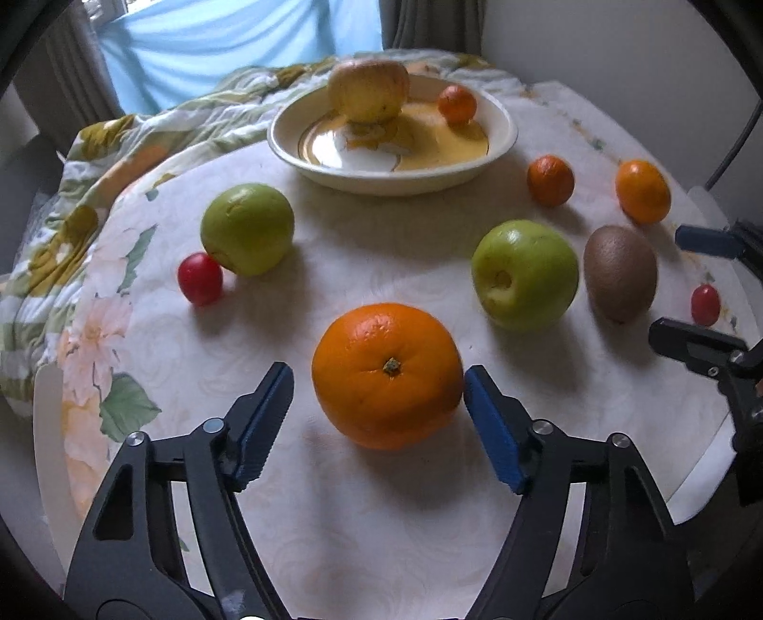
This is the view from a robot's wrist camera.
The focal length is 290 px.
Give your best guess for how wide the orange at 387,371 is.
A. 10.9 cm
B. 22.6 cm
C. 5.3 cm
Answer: C. 5.3 cm
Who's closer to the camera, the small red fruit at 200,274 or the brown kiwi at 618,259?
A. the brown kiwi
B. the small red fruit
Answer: A. the brown kiwi
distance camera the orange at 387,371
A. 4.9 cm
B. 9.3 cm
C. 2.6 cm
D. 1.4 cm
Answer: B. 9.3 cm
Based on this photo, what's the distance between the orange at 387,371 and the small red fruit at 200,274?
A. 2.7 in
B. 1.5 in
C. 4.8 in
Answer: C. 4.8 in
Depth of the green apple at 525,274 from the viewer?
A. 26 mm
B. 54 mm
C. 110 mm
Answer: C. 110 mm
